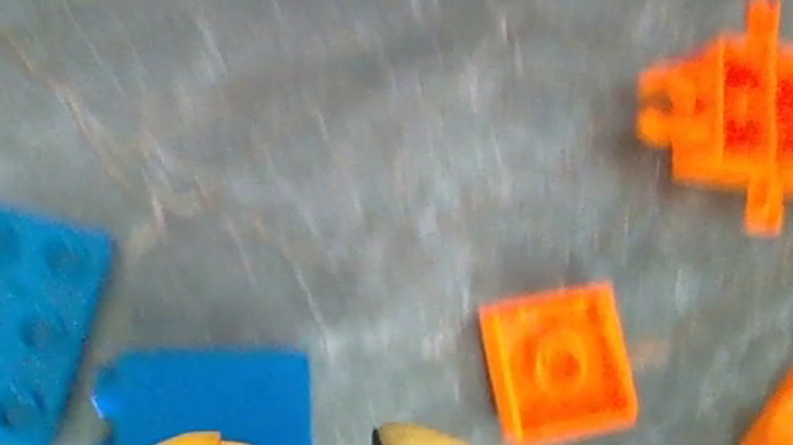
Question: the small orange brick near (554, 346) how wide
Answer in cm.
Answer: 3.4

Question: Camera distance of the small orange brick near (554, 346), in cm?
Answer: 18.5

